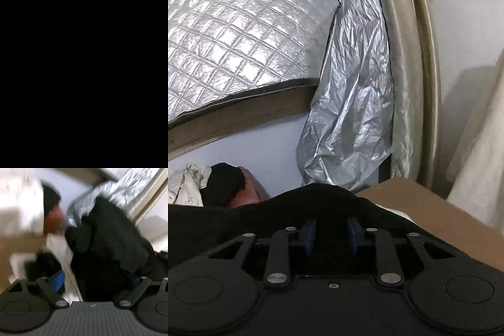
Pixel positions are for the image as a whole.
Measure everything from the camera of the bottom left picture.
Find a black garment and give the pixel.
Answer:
(105,238)

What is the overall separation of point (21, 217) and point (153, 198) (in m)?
1.182

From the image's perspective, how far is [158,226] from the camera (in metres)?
0.928

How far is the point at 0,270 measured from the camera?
0.247 metres

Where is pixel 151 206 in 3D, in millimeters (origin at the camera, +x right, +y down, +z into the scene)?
(691, -486, 898)

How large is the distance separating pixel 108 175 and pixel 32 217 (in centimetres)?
51.2

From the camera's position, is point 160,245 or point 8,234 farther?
point 160,245

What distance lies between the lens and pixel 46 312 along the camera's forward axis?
0.054m

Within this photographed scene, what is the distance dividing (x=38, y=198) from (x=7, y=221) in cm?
15.2

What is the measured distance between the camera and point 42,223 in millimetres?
416

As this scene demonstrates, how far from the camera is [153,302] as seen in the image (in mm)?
55

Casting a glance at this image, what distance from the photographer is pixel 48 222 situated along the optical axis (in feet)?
1.583

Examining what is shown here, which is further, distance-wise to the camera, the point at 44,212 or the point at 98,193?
the point at 98,193

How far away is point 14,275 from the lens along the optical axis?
10.41 inches

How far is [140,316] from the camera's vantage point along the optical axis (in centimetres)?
4.7

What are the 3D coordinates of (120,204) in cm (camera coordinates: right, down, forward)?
(34.7, -47.1, 95.1)

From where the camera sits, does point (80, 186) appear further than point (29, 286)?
Yes

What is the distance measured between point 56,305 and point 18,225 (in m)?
0.391
